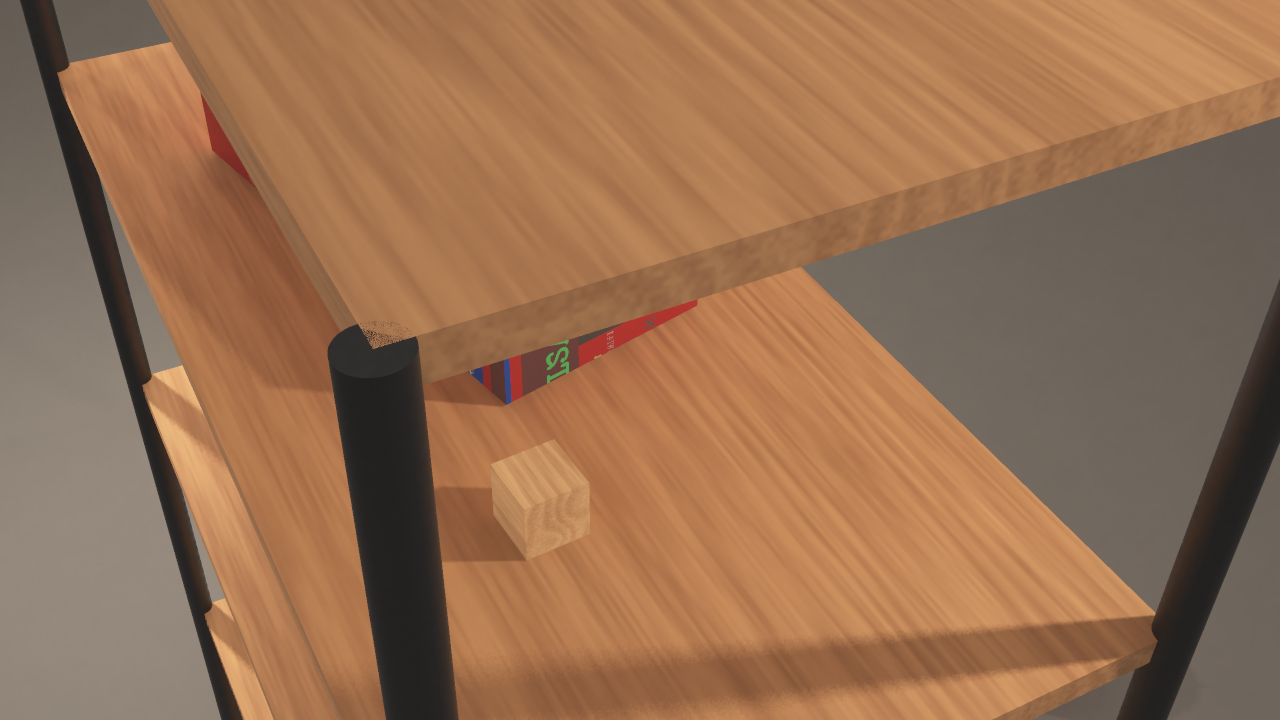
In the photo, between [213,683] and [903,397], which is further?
[213,683]

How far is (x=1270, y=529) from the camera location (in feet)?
3.630

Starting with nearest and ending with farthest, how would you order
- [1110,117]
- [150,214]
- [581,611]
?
[1110,117] < [581,611] < [150,214]

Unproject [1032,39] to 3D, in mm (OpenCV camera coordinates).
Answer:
(71, -58, 262)

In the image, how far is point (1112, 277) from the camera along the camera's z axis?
135.4 centimetres

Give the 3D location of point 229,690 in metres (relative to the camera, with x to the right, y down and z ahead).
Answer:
(-0.241, 0.194, 0.848)

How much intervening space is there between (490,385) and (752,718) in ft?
0.454

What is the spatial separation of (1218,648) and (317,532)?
811mm

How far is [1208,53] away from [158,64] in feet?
1.488

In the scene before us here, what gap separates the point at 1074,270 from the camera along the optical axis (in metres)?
1.361

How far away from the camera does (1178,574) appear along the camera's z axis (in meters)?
0.355

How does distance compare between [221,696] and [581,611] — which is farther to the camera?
[221,696]

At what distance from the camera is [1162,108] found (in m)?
0.244

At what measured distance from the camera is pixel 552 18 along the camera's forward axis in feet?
0.872

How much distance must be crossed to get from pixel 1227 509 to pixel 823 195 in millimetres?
168

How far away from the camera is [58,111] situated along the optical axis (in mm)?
598

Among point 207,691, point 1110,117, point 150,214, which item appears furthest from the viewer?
point 207,691

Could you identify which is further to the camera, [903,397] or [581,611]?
[903,397]

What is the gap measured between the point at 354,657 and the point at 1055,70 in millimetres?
219

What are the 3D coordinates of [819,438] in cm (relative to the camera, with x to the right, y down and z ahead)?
(5.3, 2.3, 42.6)

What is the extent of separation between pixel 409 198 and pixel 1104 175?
4.529 ft

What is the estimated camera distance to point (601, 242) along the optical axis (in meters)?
0.211

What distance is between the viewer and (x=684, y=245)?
211 millimetres
